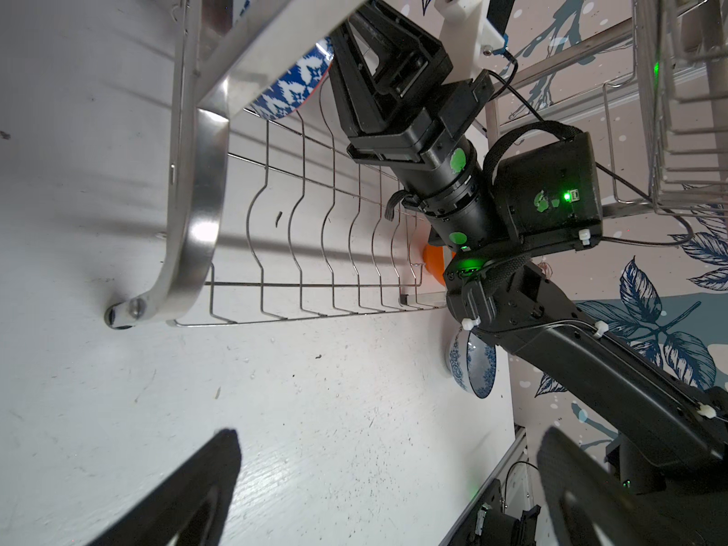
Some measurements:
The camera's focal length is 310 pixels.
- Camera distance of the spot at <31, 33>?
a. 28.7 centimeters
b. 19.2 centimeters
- b
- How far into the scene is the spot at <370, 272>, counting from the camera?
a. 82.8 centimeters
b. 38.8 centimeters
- b
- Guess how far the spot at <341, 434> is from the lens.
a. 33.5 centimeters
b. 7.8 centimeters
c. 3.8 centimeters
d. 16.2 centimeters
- a
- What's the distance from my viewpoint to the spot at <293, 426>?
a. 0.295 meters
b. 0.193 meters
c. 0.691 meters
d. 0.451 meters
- a
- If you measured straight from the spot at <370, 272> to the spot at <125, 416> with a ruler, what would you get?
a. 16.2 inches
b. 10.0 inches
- b
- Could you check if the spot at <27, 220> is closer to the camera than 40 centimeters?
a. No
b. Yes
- b
